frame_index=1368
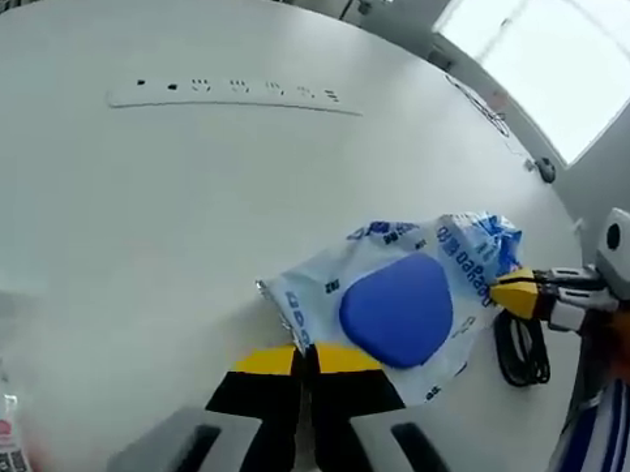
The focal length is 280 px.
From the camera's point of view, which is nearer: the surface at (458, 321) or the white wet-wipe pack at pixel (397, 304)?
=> The white wet-wipe pack at pixel (397, 304).
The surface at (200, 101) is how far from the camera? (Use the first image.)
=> Roughly 21.1 centimetres.
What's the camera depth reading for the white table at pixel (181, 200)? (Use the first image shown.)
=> Roughly 15.6 centimetres.
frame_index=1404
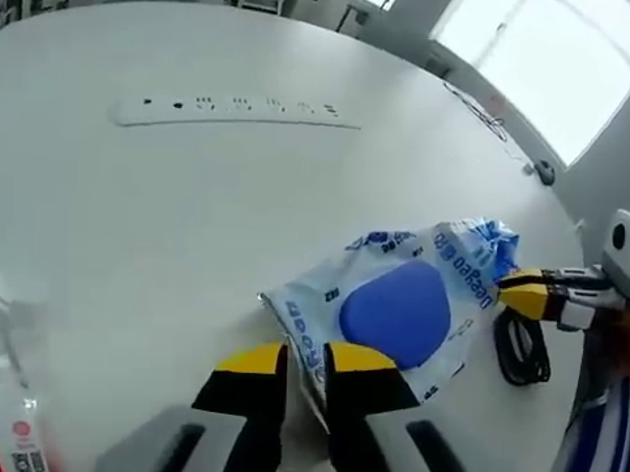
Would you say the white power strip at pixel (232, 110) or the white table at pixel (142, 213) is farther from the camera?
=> The white power strip.
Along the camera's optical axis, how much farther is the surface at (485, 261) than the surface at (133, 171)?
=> Roughly 6.9 centimetres.
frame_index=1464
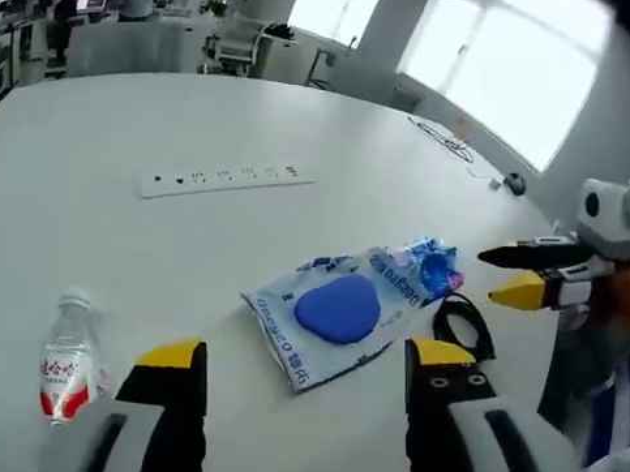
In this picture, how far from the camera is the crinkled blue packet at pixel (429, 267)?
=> Roughly 40.4 centimetres.
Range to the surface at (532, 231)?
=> Roughly 89.2 centimetres.
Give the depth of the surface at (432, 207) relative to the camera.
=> Roughly 59.3 centimetres.
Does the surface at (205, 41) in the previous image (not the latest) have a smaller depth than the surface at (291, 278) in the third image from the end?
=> No.
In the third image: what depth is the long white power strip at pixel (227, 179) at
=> Roughly 39.2 centimetres.
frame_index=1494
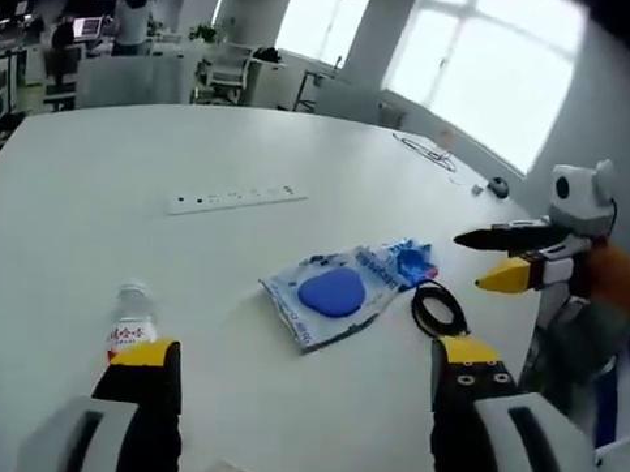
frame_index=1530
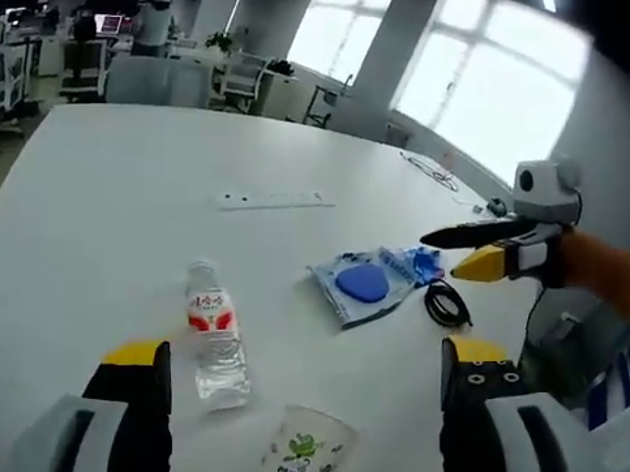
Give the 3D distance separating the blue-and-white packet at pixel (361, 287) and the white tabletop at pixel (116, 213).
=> Roughly 41.4 centimetres.
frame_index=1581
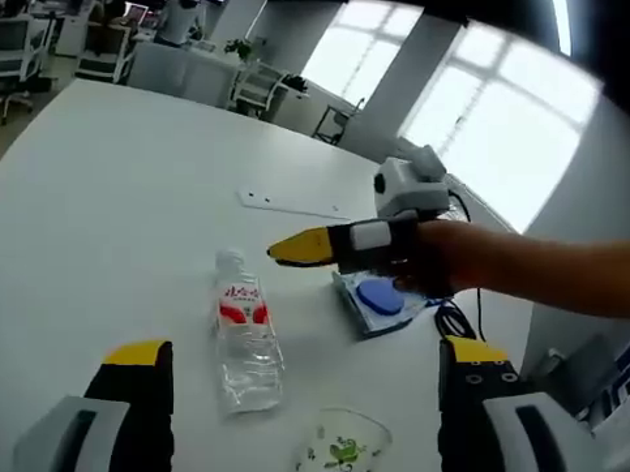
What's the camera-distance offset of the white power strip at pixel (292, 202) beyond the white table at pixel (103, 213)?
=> Roughly 29.5 centimetres.
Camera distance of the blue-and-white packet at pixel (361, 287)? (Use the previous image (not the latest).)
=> Roughly 43.9 centimetres.
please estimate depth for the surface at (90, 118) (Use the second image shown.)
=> Roughly 17.0 centimetres.
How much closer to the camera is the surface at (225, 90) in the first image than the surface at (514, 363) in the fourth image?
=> 14.7 centimetres.
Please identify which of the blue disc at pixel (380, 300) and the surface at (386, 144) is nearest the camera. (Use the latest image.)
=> The blue disc at pixel (380, 300).
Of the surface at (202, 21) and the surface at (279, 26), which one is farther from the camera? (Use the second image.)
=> The surface at (279, 26).
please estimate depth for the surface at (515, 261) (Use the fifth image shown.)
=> Roughly 19.4 centimetres.
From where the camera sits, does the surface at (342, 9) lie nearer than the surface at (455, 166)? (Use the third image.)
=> No.
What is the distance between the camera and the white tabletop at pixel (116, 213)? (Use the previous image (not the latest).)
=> Roughly 34.8 centimetres.
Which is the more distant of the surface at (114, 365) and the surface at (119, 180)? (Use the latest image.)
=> The surface at (119, 180).
